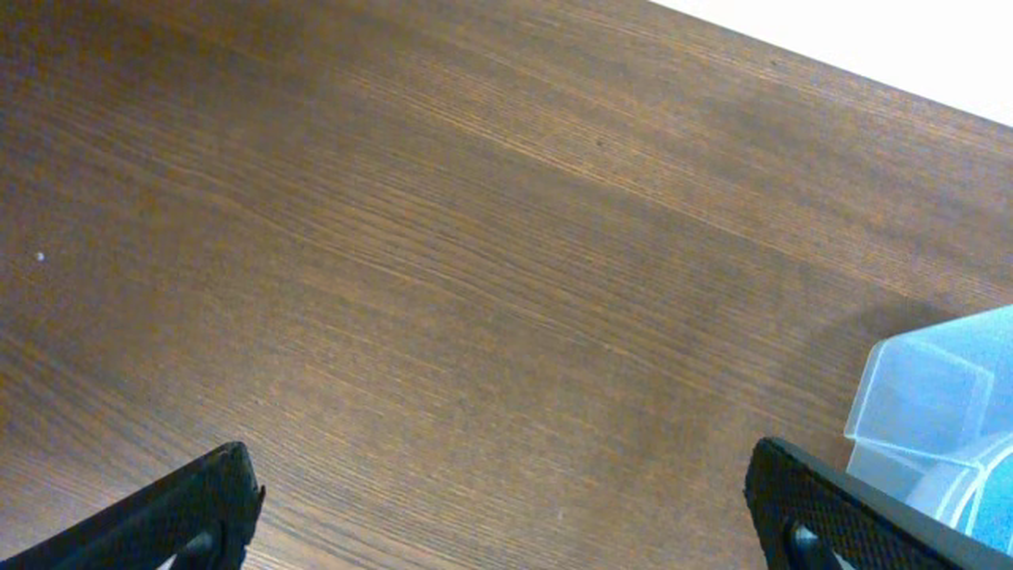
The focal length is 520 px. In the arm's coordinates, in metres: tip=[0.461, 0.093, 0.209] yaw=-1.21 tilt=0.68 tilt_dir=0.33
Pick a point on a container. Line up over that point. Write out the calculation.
Container: at (929, 420)
Going straight down, the gripper lands at: (497, 424)
Error right in the image ≈ 0.259 m
Error up in the image ≈ 0.004 m
Image right, in the arm's axes = (cos(yaw), sin(yaw)) = (cos(-1.21), sin(-1.21)) = (0.353, -0.936)
Image up, in the arm's axes = (-sin(yaw), cos(yaw)) = (0.936, 0.353)
Move = error right × image right + error up × image up = 0.259 × (0.353, -0.936) + 0.004 × (0.936, 0.353) = (0.095, -0.241) m
Goal = tip + move = (0.461, 0.093) + (0.095, -0.241) = (0.556, -0.148) m
Distance to move = √(0.095² + (-0.241)²) = 0.259 m
Lined up to begin with (within 0.02 m)? 0.259 ≥ 0.02, so no
